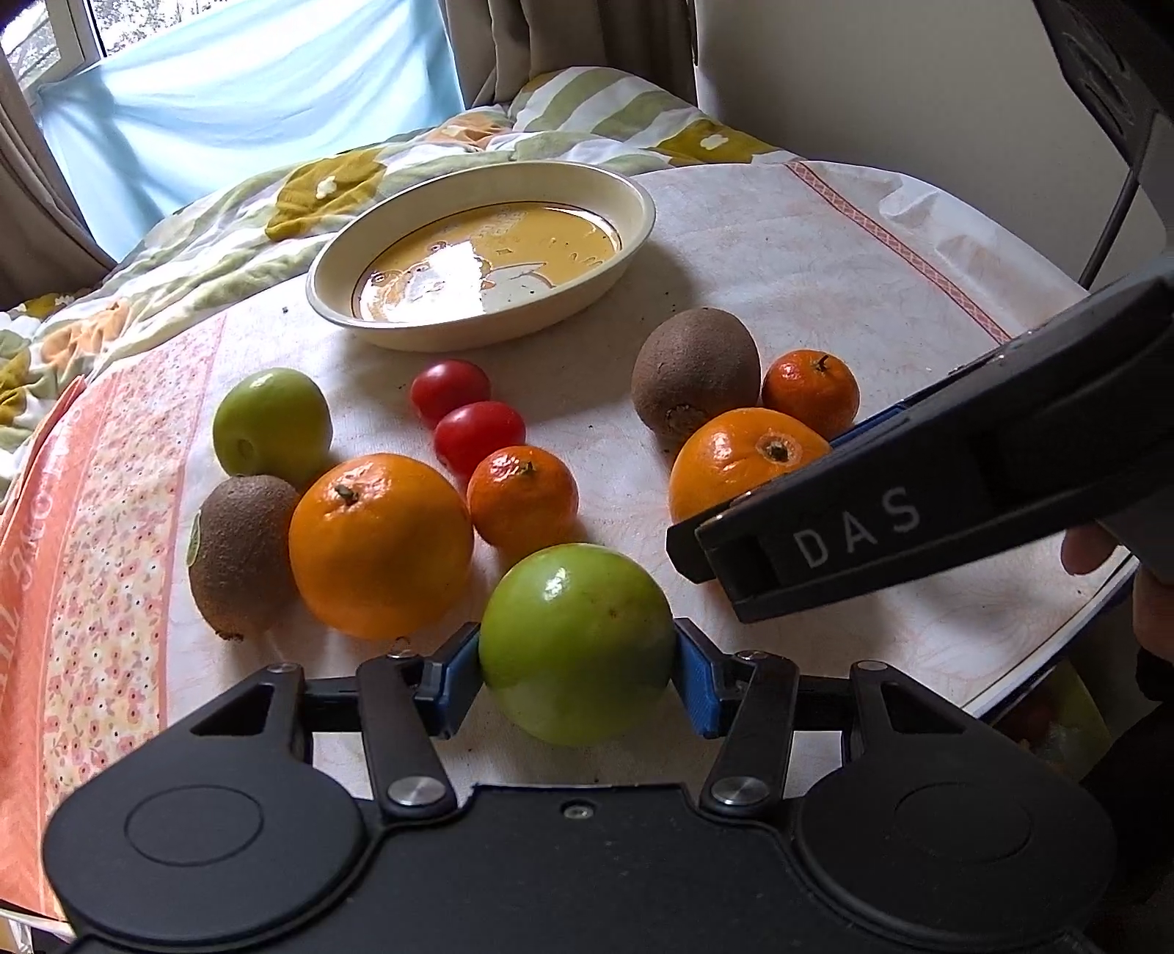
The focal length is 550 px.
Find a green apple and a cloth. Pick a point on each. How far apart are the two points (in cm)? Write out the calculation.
Green apple: at (577, 627), depth ≈ 11.6 cm
Cloth: at (503, 41), depth ≈ 87.1 cm
Offset in the image plane ≈ 107.4 cm
Depth offset = 87.1 − 11.6 = 75.5 cm
Total distance = √(offset in the image plane² + depth offset²) = √(107.4² + 75.5²) = 131.3 cm
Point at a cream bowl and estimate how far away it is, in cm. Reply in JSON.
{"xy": [593, 190], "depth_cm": 31.0}
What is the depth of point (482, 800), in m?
0.06
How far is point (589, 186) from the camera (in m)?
0.31
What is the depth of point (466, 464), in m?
0.20
